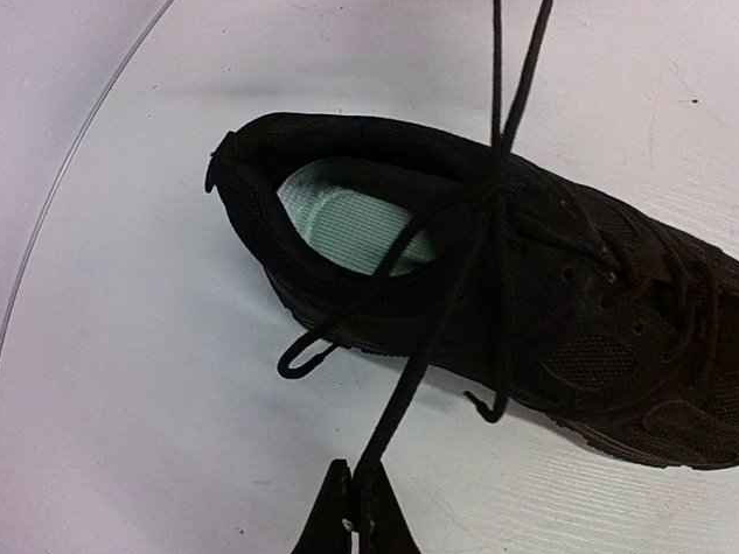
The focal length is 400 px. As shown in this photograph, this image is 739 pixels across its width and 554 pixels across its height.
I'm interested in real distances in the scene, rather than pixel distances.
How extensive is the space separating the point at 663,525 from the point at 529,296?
16.9cm

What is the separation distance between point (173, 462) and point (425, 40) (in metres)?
0.344

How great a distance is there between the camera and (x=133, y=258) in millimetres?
277

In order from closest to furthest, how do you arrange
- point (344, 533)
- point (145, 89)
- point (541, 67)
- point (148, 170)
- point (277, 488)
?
1. point (344, 533)
2. point (277, 488)
3. point (541, 67)
4. point (148, 170)
5. point (145, 89)

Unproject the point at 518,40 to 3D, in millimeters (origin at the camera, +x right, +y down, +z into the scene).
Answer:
(107, -166, 233)

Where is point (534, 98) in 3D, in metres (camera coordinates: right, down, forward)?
(0.105, -0.112, 0.219)

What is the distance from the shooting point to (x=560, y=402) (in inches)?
4.44

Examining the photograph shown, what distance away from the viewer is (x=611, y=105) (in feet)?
0.670

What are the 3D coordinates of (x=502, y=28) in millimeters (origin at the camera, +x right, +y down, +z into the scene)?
(98, -180, 239)

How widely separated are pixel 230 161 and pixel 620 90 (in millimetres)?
242

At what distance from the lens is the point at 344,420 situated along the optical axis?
203 mm

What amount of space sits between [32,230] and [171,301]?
0.945 feet

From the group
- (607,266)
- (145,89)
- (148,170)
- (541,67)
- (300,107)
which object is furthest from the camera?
(145,89)

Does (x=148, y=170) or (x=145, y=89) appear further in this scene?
(x=145, y=89)

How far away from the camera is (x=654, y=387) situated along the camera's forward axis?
0.102 meters

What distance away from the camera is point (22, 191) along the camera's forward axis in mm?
350

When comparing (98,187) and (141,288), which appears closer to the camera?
(141,288)

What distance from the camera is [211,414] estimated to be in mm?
225

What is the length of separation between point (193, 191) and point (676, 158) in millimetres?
332

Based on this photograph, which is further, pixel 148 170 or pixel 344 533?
pixel 148 170

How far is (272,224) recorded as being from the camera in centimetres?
11.7

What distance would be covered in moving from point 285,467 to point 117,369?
15.8cm

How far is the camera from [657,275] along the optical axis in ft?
0.329
